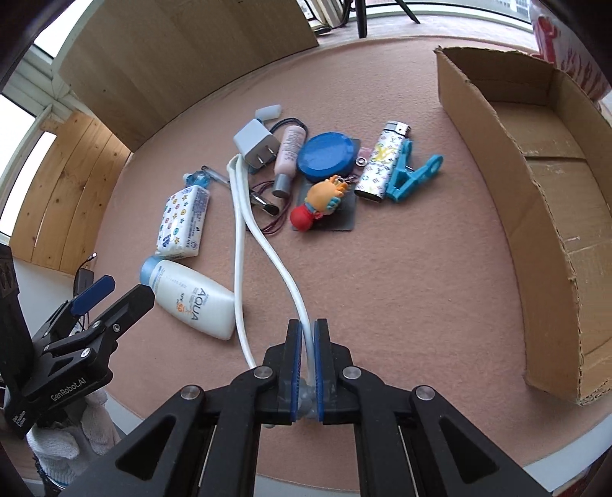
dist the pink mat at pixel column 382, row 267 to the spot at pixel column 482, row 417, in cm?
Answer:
The distance is about 11 cm.
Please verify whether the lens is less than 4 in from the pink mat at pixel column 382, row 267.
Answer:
no
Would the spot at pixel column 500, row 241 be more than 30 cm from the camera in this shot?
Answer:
no
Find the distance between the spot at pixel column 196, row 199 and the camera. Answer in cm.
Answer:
That's 20 cm.
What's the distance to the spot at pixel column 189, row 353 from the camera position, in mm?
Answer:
The spot at pixel column 189, row 353 sits about 178 mm away.
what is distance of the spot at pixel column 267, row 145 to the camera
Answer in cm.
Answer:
The camera is 18 cm from the spot at pixel column 267, row 145.
